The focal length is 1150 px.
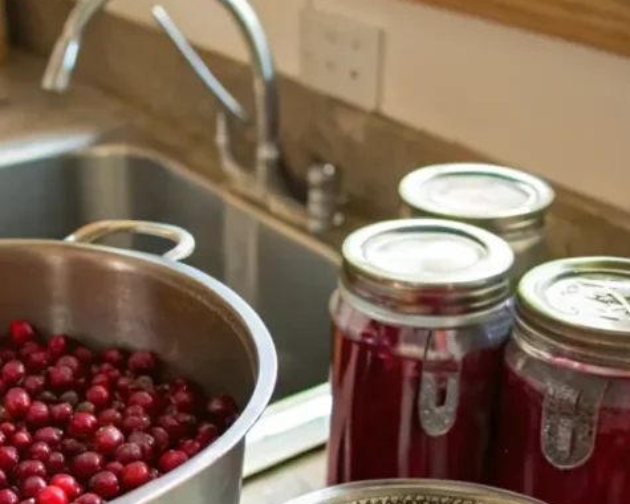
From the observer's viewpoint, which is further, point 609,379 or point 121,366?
point 121,366

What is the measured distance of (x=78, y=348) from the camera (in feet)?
2.87

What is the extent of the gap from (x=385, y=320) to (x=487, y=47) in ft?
1.45

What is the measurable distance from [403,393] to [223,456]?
0.20 m

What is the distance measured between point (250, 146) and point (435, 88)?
329 millimetres

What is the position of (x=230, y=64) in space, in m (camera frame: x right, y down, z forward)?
(-0.11, -0.23, 1.44)

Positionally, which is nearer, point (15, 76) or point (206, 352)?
point (206, 352)

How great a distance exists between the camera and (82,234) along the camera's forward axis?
3.07ft

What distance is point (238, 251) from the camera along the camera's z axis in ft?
4.43

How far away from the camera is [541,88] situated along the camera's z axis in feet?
3.45

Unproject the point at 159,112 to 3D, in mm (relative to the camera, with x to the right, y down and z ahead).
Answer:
(-216, -195, 1597)

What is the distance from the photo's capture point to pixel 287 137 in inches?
54.5

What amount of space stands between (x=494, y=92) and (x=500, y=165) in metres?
0.07

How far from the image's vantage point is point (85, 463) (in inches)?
27.4

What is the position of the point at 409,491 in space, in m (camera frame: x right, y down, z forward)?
(0.06, 0.15, 0.73)

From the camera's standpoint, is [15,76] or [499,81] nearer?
[499,81]

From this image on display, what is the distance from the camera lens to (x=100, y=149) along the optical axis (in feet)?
4.95

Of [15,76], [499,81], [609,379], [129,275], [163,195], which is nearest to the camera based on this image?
[609,379]

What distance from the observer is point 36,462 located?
2.27ft

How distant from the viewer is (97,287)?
2.81 ft

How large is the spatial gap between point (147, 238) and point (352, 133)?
308 millimetres

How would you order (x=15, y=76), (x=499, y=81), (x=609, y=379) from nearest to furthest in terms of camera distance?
(x=609, y=379) < (x=499, y=81) < (x=15, y=76)

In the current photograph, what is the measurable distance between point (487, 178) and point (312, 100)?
426mm
